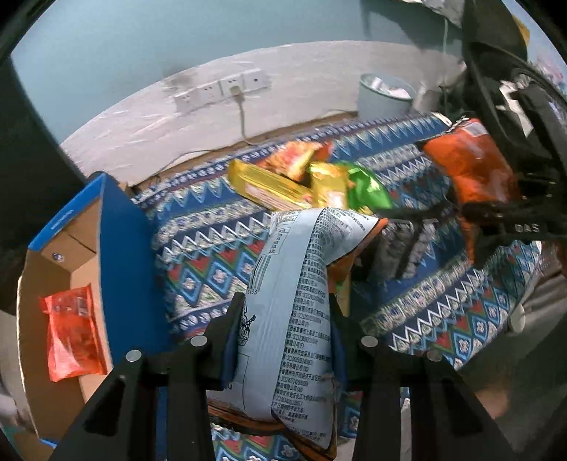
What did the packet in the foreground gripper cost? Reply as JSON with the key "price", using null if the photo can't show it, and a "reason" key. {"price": null, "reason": "The photo doesn't show what the packet cost."}
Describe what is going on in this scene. A gripper in the foreground is holding a packet with printed text above a cloth-covered table, where several colourful packets lie in a pile. An open cardboard box with a packet inside stands on the left. On the right, another black robotic gripper is near an orange packet.
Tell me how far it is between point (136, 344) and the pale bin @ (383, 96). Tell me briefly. Just about 91 centimeters.
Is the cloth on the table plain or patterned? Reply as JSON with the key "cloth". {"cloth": "patterned"}
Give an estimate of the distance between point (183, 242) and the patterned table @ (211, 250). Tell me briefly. Roughly 4 centimeters.
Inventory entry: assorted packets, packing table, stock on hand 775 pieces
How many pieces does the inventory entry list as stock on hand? 775 pieces
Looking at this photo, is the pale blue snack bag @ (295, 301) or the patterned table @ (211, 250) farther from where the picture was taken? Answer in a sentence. That would be the patterned table.
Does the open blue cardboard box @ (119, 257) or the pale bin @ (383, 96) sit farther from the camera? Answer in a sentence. The pale bin is deeper.
